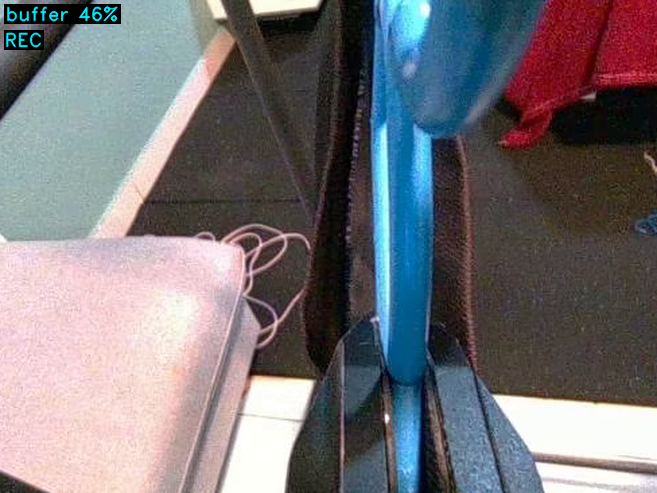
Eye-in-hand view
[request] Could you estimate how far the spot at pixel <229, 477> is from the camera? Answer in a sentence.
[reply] The camera is separated from the spot at pixel <229, 477> by 92.2 centimetres.
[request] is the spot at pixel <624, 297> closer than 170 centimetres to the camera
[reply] yep
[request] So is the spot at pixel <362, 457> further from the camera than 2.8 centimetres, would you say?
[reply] yep
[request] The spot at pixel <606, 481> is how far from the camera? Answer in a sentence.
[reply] The spot at pixel <606, 481> has a depth from the camera of 75.5 centimetres.
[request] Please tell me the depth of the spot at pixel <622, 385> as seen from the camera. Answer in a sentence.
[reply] From where the picture was taken, the spot at pixel <622, 385> is about 84.2 centimetres away.
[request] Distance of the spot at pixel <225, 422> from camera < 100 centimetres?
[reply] yep
